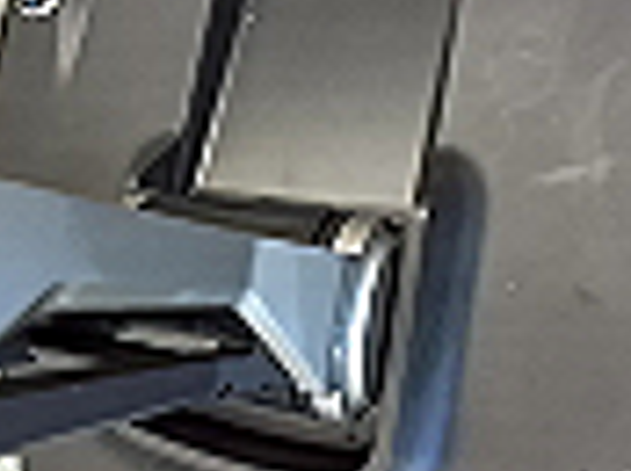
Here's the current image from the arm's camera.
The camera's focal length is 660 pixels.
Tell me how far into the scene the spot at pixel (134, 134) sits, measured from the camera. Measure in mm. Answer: Estimated at 517mm.
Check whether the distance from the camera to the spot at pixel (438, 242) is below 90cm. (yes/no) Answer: Yes
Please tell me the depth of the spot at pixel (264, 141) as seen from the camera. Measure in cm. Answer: 51.3cm.
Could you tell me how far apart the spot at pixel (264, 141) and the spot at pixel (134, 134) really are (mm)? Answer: ~104mm
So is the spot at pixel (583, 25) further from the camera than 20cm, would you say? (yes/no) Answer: Yes
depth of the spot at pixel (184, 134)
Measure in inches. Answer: I'd say 19.9in.
